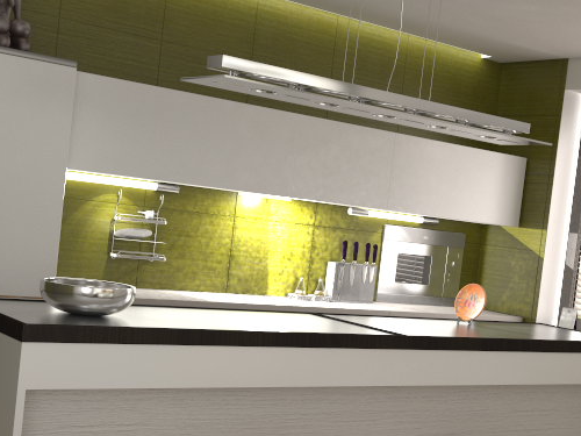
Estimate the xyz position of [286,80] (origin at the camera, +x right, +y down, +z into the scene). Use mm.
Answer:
(-11, -496, 3796)

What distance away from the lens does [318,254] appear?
5.89 metres

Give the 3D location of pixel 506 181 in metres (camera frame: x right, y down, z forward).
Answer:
(1.31, -0.22, 6.21)

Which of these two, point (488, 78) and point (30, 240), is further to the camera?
point (488, 78)

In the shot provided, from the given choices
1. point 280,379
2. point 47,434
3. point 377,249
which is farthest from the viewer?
point 377,249

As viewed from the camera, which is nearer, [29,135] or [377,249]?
[29,135]

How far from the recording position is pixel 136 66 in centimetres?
522

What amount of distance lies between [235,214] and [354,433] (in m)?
1.83

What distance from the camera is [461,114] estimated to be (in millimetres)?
4371

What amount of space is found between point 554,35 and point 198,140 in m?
2.01

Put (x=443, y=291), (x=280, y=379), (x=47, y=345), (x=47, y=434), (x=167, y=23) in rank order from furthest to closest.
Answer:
(x=443, y=291) → (x=167, y=23) → (x=280, y=379) → (x=47, y=434) → (x=47, y=345)

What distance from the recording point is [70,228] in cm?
508

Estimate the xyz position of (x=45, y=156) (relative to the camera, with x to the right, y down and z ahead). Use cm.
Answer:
(-103, -26, 451)

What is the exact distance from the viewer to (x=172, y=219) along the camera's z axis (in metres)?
5.37

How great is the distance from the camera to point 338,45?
587 centimetres

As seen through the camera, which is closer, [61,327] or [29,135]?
[61,327]

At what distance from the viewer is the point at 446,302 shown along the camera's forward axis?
6.43 meters

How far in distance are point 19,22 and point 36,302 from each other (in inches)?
57.4

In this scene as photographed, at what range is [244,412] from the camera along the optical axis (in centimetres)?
378

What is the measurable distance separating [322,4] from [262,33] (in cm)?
36

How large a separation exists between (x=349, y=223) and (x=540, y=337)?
177 centimetres

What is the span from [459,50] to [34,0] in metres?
2.64

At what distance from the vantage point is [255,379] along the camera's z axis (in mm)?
3553
